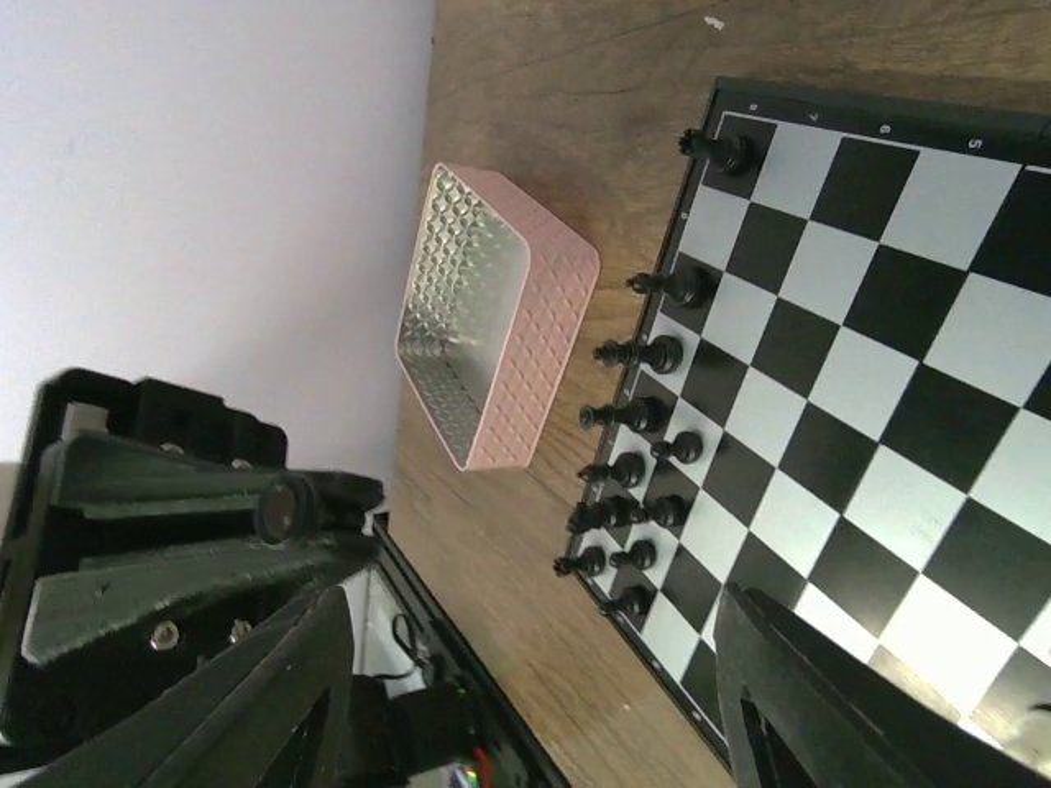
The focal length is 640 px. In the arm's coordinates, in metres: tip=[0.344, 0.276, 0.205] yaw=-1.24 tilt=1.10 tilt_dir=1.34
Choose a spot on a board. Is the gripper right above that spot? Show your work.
Board: pixel (862, 378)
Spot straight below the gripper: right of the picture
Offset right in the picture ≈ -0.055 m
Offset up in the picture ≈ 0.047 m
Picture right, in the arm's axes = (cos(yaw), sin(yaw)) = (cos(-1.24), sin(-1.24)) = (0.325, -0.946)
Picture up, in the arm's axes = (-sin(yaw), cos(yaw)) = (0.946, 0.325)
Move = offset right × picture right + offset up × picture up = -0.055 × (0.325, -0.946) + 0.047 × (0.946, 0.325) = (0.027, 0.067) m
Goal = tip + move = (0.344, 0.276) + (0.027, 0.067) = (0.371, 0.343) m
Length of the move = √(0.027² + 0.067²) = 0.072 m
Lined up (within 0.02 m)? 0.072 ≥ 0.02, so no
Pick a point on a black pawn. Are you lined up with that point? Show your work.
Black pawn: pixel (687, 447)
Spot straight below the gripper: right of the picture
Offset right in the picture ≈ -0.139 m
Offset up in the picture ≈ 0.021 m
Picture right, in the arm's axes = (cos(yaw), sin(yaw)) = (cos(-1.24), sin(-1.24)) = (0.325, -0.946)
Picture up, in the arm's axes = (-sin(yaw), cos(yaw)) = (0.946, 0.325)
Move = offset right × picture right + offset up × picture up = -0.139 × (0.325, -0.946) + 0.021 × (0.946, 0.325) = (-0.025, 0.138) m
Goal = tip + move = (0.344, 0.276) + (-0.025, 0.138) = (0.319, 0.414) m
Length of the move = √((-0.025)² + 0.138²) = 0.140 m
Lined up (within 0.02 m)? 0.140 ≥ 0.02, so no
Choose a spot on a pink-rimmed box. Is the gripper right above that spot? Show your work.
Pink-rimmed box: pixel (501, 278)
Spot straight below the gripper: right of the picture
Offset right in the picture ≈ -0.346 m
Offset up in the picture ≈ 0.145 m
Picture right, in the arm's axes = (cos(yaw), sin(yaw)) = (cos(-1.24), sin(-1.24)) = (0.325, -0.946)
Picture up, in the arm's axes = (-sin(yaw), cos(yaw)) = (0.946, 0.325)
Move = offset right × picture right + offset up × picture up = -0.346 × (0.325, -0.946) + 0.145 × (0.946, 0.325) = (0.025, 0.374) m
Goal = tip + move = (0.344, 0.276) + (0.025, 0.374) = (0.369, 0.650) m
Length of the move = √(0.025² + 0.374²) = 0.375 m
Lined up (within 0.02 m)? 0.375 ≥ 0.02, so no
